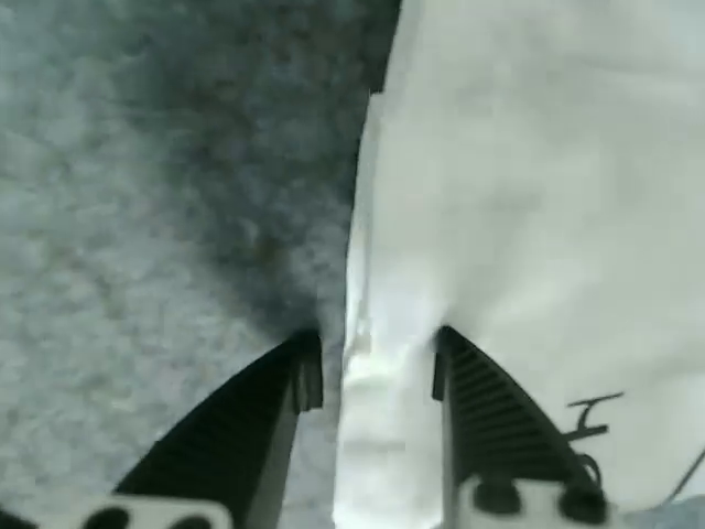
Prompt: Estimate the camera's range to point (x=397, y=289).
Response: 4 inches.

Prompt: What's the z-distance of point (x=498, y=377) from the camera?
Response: 4 inches.

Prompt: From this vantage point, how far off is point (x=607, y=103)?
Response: 4 inches.

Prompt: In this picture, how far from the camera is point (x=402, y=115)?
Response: 3 inches.

